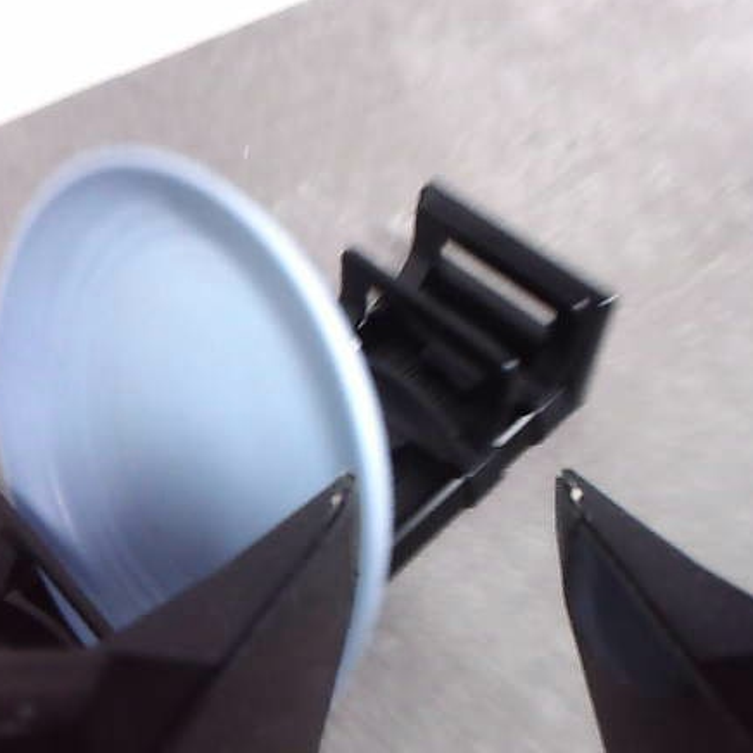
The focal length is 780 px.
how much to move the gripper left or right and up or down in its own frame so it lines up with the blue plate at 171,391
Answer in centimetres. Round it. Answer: 10 cm to the left / 4 cm down
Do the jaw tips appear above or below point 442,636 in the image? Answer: above
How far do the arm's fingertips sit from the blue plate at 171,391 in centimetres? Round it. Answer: around 18 cm
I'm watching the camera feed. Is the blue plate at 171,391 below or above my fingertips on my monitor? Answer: above
